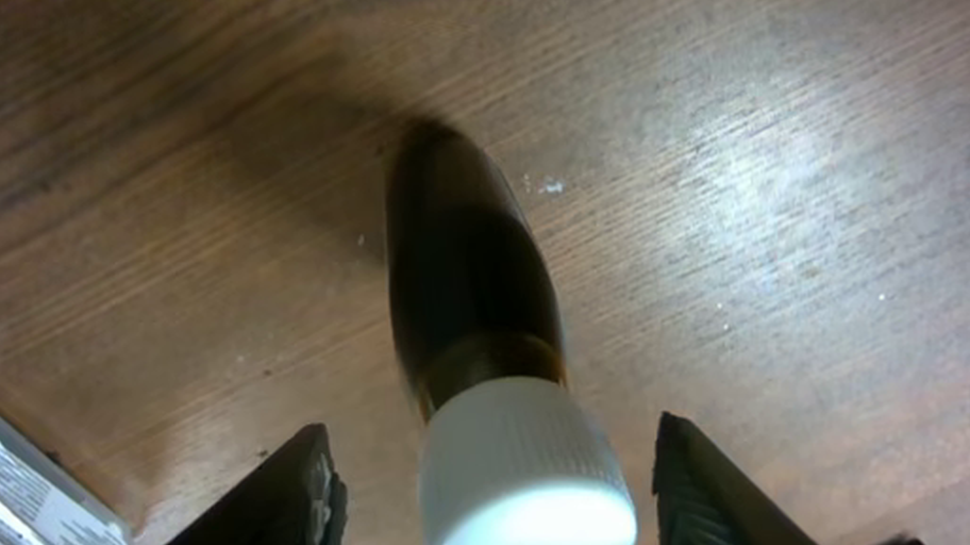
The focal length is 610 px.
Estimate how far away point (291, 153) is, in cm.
16.7
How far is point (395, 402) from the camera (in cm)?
21.0
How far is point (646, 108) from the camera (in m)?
0.176
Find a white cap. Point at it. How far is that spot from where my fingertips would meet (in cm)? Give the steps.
Where the fingertips would meet: at (468, 458), depth ≈ 9.5 cm
White cap: at (527, 510), depth ≈ 7.6 cm
Forward = object depth - fingertip depth = 7.6 - 9.5 = -1.9 cm
Right of the fingertips ≈ 0.7 cm
Down from the fingertips ≈ 0.0 cm
Straight-line distance = √(forward² + right² + down²) = √((-1.9)² + 0.7² + 0.0²) = 2.0 cm
